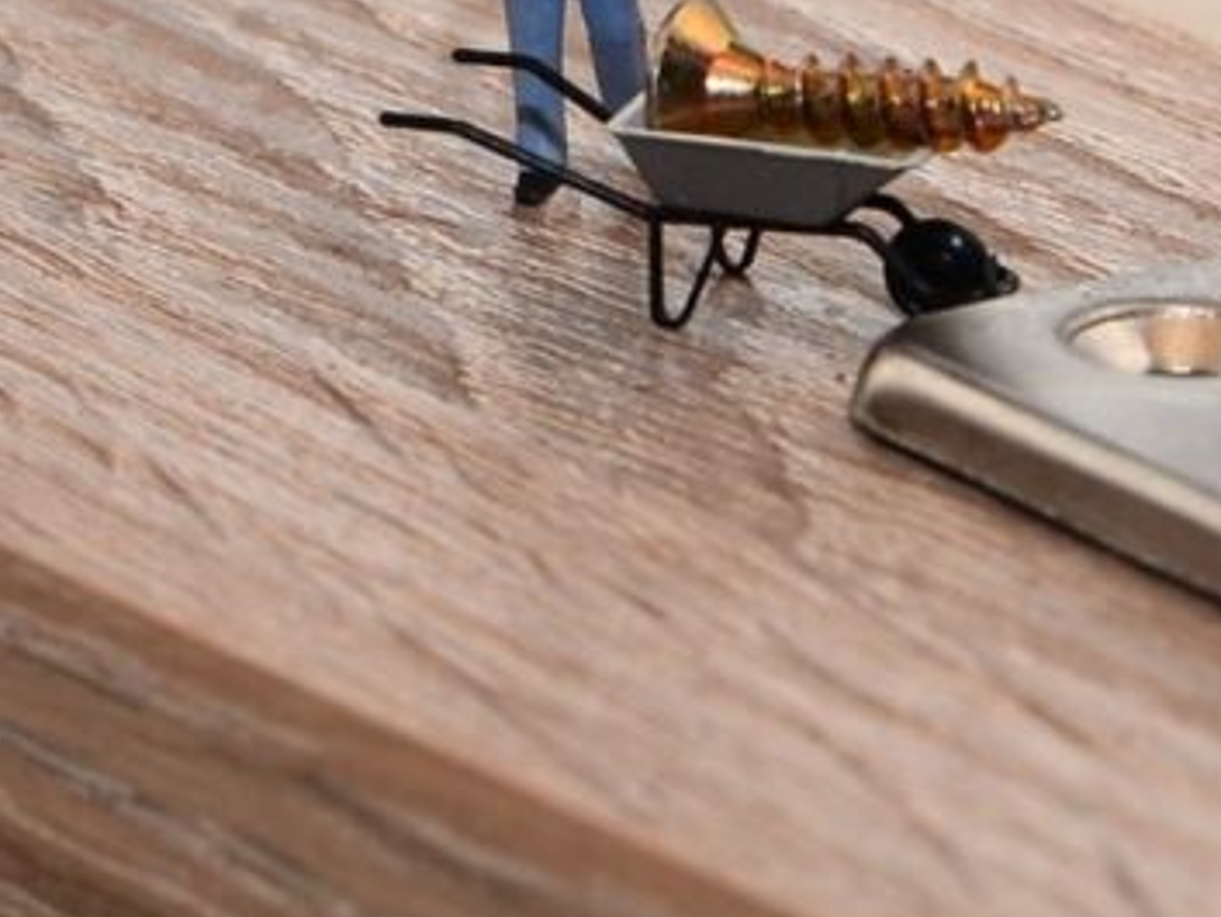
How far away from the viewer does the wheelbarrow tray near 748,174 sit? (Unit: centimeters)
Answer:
30.1 cm.
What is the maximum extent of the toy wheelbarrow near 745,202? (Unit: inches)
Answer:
0.9 in.
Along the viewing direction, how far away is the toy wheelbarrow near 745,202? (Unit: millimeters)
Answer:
302 mm.
